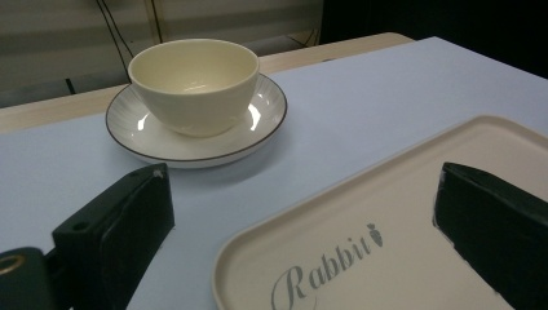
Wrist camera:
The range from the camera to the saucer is 277 mm.
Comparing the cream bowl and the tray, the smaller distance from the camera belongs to the tray.
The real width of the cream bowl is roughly 101 mm.
